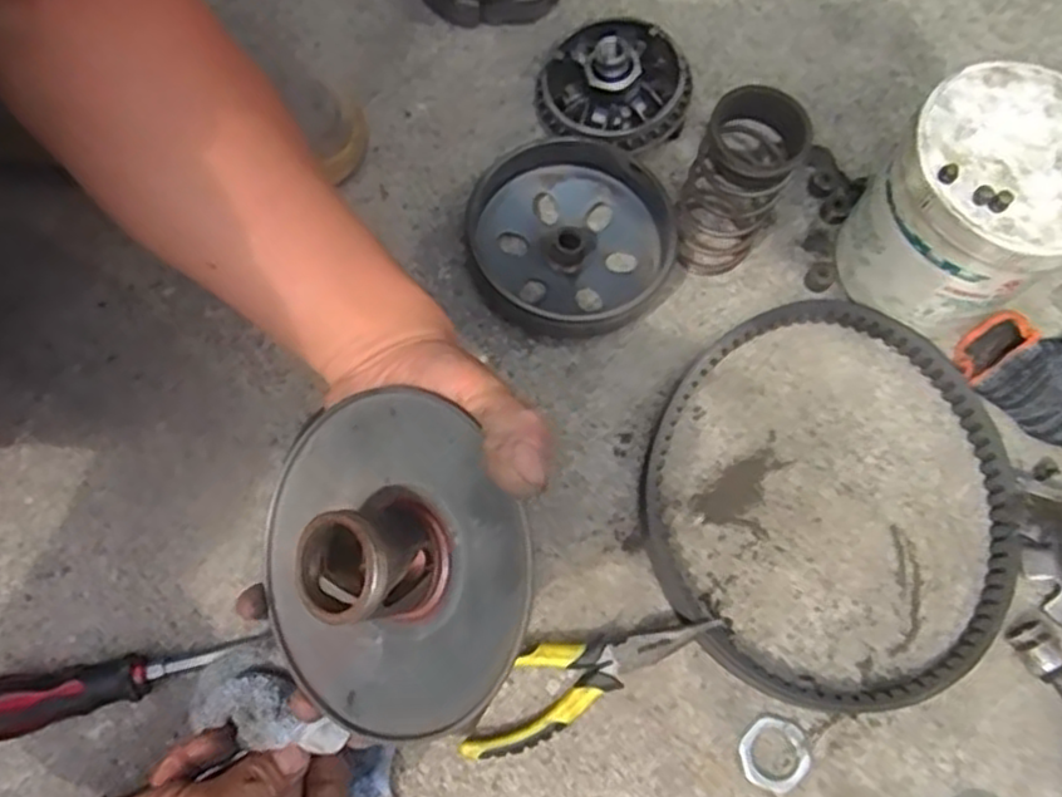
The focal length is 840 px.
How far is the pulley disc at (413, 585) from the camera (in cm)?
33.9
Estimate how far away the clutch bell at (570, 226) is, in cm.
55.8
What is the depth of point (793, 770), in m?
0.470
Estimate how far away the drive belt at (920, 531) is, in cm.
50.9
